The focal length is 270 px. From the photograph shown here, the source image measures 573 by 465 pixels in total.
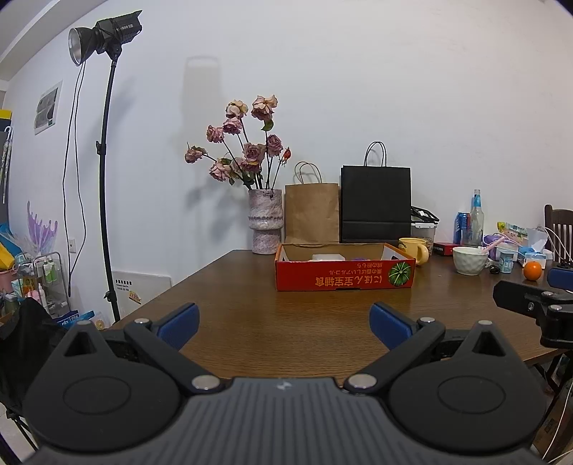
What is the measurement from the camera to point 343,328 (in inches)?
16.46

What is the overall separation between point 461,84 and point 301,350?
4.092 ft

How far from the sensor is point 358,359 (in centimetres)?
32.6

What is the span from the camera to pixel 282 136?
1.026 metres

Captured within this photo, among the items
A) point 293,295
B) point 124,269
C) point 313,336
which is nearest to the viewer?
point 313,336

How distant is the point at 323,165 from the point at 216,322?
773 millimetres

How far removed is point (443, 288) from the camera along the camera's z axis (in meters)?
0.558

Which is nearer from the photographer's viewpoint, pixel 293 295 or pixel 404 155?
pixel 293 295

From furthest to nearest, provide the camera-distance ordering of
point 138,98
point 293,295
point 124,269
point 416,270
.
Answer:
point 124,269 → point 138,98 → point 416,270 → point 293,295

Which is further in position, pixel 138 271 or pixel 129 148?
pixel 138 271

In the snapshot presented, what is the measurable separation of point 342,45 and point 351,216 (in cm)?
76.1

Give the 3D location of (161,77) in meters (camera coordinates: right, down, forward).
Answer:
(-0.625, -0.814, 1.059)

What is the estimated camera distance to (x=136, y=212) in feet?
3.895

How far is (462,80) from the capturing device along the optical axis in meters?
0.851

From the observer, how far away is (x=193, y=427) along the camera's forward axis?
4.2 centimetres

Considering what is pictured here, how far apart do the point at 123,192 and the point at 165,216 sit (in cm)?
30.6

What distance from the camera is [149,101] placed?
42.86 inches

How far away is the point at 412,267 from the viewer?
1.891 ft

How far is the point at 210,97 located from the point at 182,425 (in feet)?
4.092

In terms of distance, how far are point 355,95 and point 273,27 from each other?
51.7 cm

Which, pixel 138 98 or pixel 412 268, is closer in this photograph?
pixel 412 268

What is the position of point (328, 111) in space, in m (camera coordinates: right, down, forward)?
(0.173, -0.513, 0.982)

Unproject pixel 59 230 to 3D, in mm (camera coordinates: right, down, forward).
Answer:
(-1519, -57, 1316)
